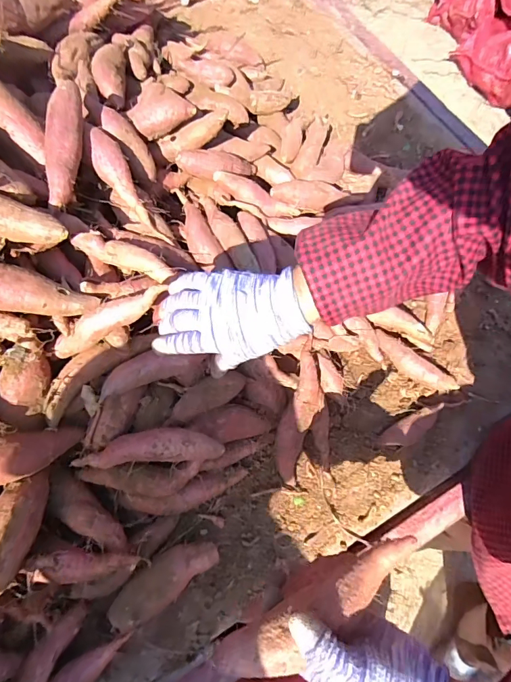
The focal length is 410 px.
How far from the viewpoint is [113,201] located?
21.66 inches

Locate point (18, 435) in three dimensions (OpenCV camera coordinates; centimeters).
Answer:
(-27.9, 11.1, 48.0)

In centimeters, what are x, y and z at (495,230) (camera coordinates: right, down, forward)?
(17.8, -8.2, 30.2)

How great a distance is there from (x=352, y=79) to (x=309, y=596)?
99.8 cm

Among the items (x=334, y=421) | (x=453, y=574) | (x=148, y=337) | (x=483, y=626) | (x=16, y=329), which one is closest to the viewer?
(x=16, y=329)

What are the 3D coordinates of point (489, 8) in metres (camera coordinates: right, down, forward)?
(1.126, -1.597, 1.962)

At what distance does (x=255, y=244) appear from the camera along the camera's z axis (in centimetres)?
59.2

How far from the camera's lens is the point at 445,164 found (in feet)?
1.125

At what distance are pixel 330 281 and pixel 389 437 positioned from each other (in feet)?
1.108

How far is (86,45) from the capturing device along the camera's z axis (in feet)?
2.159

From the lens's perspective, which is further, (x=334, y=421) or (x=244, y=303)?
(x=334, y=421)

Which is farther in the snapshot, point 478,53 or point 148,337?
point 478,53

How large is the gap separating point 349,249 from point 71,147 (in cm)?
36.4

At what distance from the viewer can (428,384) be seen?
640 millimetres

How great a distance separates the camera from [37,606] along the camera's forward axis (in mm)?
481

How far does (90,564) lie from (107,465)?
4.47 inches

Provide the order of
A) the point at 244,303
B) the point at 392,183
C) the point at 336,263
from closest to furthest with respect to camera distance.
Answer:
the point at 336,263 < the point at 244,303 < the point at 392,183

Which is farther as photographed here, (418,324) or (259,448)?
(418,324)

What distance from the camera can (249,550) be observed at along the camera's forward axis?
56.1cm

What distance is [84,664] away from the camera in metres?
0.490

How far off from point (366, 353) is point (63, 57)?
0.653 m

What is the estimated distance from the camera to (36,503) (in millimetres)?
482

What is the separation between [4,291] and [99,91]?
357 mm
